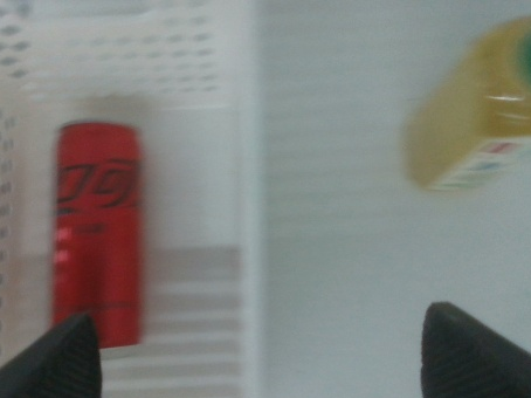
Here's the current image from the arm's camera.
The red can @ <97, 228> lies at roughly 29.9 cm from the camera.
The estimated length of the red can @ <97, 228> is 11.8 cm.
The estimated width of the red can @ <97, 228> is 4.9 cm.
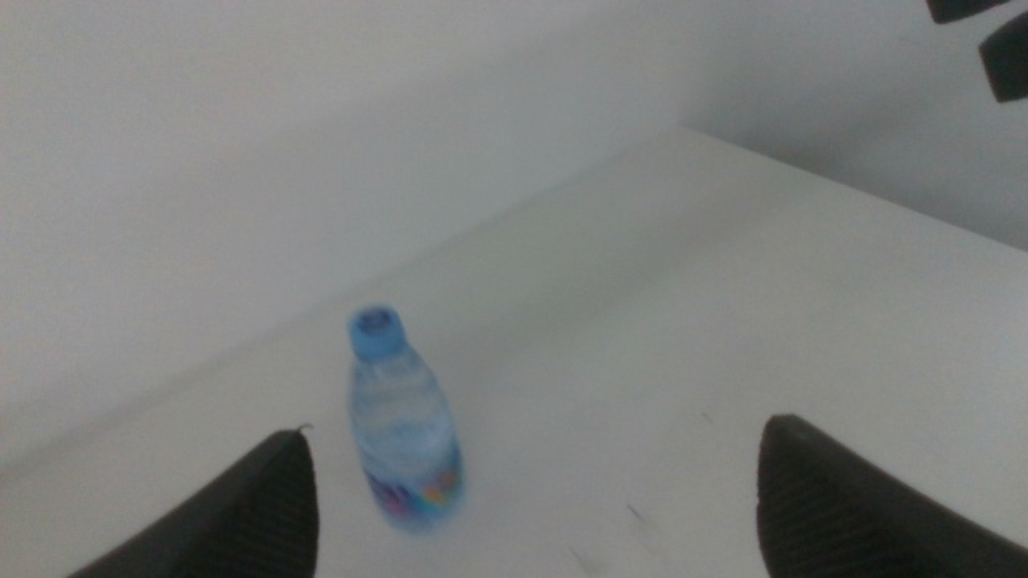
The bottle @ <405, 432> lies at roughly 43.7 cm from the camera.
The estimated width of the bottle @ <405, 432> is 6.4 cm.
